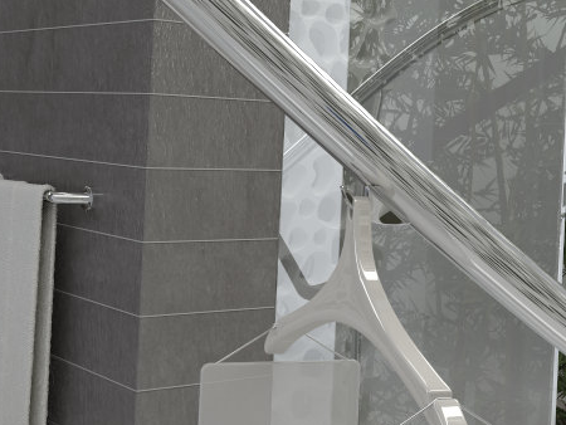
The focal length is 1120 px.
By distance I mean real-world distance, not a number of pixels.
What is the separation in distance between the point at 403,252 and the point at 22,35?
37.2 inches

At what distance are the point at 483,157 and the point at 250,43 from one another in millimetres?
1558

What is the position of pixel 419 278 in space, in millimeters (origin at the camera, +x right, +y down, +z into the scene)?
(292, 140, 2452)

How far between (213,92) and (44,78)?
1.44ft

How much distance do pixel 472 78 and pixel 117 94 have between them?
33.8 inches

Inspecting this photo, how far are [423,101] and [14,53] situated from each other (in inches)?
35.3

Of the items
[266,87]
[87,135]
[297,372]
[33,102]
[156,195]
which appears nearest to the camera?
[266,87]

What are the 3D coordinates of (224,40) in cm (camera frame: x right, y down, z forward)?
(-6, -17, 107)

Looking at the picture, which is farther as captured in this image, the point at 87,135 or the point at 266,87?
the point at 87,135

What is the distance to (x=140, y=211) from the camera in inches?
78.9

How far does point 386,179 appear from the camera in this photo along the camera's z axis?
1.15 m

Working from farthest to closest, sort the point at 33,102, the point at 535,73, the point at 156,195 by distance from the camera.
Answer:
the point at 535,73 → the point at 33,102 → the point at 156,195

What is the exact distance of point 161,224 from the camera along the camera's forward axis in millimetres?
2015

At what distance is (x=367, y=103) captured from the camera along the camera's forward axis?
231 centimetres

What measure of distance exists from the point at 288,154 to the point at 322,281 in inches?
10.8

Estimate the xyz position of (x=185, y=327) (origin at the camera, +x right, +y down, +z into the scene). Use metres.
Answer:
(-0.18, 0.21, 2.07)

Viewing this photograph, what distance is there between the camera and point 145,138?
1.99 m

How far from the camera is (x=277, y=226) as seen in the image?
2186mm

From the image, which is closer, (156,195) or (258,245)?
(156,195)

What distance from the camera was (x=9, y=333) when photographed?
2226 millimetres

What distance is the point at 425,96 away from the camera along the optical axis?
2.41m

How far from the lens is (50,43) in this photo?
89.3 inches

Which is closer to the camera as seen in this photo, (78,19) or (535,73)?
(78,19)
